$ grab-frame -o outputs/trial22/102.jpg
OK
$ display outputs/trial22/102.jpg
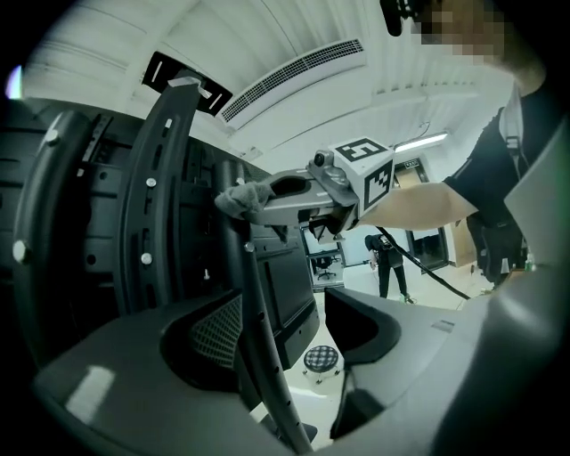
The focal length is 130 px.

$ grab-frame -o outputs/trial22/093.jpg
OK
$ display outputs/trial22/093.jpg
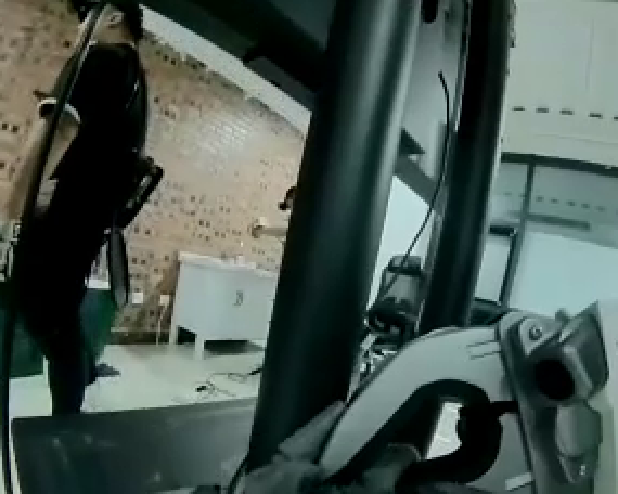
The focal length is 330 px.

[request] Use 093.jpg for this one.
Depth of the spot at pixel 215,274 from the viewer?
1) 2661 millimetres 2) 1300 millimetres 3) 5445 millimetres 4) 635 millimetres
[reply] 1
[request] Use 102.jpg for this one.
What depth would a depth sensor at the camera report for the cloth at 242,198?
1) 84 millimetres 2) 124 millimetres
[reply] 2
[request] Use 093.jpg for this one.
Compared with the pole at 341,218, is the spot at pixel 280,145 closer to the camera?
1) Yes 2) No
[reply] 2
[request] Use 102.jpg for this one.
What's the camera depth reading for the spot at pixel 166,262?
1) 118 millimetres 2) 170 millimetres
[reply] 1
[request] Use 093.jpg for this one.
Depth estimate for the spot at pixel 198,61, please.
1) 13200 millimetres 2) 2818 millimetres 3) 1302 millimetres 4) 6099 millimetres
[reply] 2
